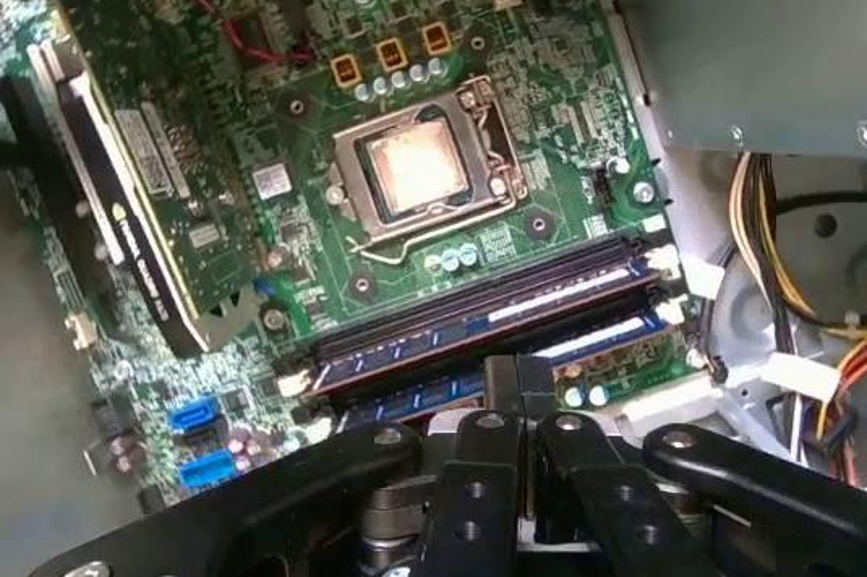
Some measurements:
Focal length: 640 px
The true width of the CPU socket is 7.1 cm.
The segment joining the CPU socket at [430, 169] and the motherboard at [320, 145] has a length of 4.5 cm.
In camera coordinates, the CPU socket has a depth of 24.9 cm.
